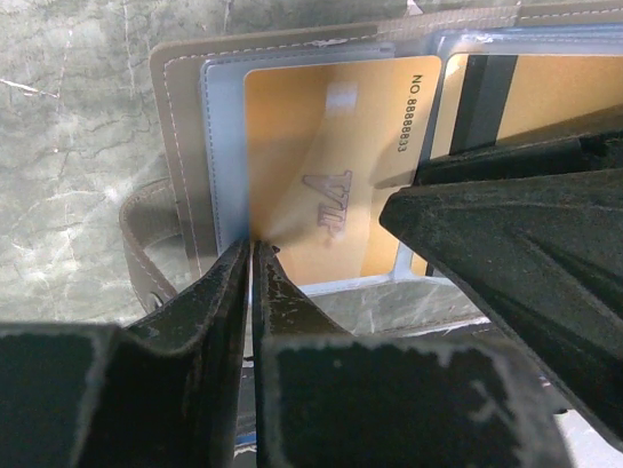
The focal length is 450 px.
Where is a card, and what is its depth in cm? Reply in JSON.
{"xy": [336, 129], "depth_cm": 13.0}
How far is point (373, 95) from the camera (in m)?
0.126
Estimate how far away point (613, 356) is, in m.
0.103
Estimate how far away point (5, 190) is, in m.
0.126
